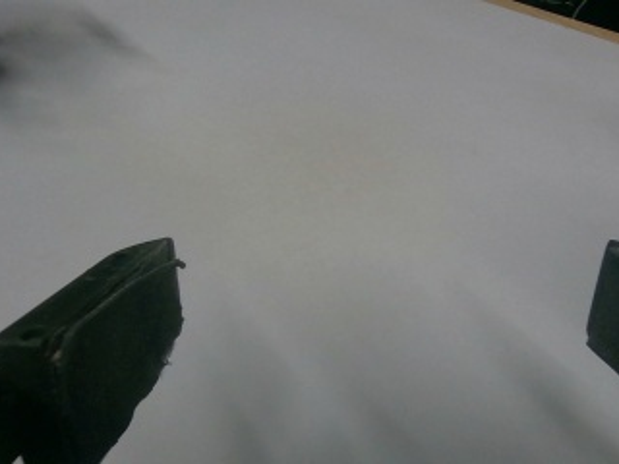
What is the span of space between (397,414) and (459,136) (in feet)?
0.591

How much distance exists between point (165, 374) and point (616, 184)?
0.244m

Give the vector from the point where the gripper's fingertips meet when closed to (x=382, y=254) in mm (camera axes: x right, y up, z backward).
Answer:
(16, -4, -77)

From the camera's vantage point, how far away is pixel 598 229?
0.645ft

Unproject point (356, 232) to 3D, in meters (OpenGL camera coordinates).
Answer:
(0.023, 0.000, -0.199)

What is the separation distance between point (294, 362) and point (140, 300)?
89 mm

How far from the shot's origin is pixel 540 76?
315 millimetres

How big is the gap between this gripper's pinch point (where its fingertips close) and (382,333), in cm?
6.0

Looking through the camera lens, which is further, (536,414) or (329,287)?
(329,287)

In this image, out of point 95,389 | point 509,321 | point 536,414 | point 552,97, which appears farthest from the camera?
point 552,97

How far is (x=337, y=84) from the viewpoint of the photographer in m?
0.306

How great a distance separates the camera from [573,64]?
1.083 ft

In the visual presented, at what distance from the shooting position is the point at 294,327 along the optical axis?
163 millimetres

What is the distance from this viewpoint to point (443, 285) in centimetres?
17.5

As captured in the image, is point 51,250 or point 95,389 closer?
point 95,389

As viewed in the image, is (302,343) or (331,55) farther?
(331,55)

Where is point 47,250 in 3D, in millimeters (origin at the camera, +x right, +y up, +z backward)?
(-116, -8, -195)

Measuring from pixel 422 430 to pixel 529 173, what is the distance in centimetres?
16.2

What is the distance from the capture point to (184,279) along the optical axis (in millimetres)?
181

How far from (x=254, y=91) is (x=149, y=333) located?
24.9 centimetres

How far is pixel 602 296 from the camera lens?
7.8cm

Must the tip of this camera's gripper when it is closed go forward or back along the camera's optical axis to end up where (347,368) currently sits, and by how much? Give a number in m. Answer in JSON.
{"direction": "forward", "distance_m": 0.039}

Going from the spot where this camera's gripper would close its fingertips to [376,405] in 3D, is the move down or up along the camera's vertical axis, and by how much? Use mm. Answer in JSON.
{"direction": "down", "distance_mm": 52}

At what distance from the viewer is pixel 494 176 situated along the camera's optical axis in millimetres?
227

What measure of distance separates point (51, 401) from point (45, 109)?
0.912 feet

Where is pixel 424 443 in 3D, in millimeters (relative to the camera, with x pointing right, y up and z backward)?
(37, -68, -132)

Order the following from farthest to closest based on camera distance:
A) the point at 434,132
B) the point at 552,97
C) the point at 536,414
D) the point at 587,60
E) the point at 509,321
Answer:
1. the point at 587,60
2. the point at 552,97
3. the point at 434,132
4. the point at 509,321
5. the point at 536,414
